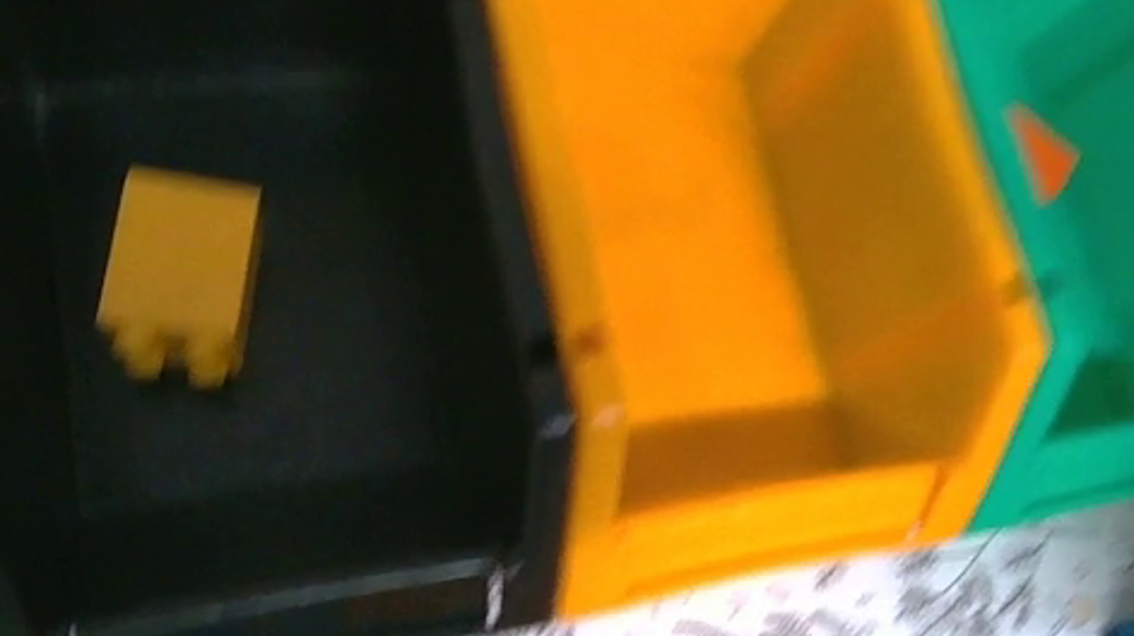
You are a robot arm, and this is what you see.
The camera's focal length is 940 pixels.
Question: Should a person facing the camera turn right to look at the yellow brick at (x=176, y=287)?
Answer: Yes.

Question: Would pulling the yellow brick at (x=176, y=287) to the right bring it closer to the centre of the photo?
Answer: Yes.

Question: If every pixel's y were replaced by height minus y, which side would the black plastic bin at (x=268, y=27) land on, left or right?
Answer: Left.

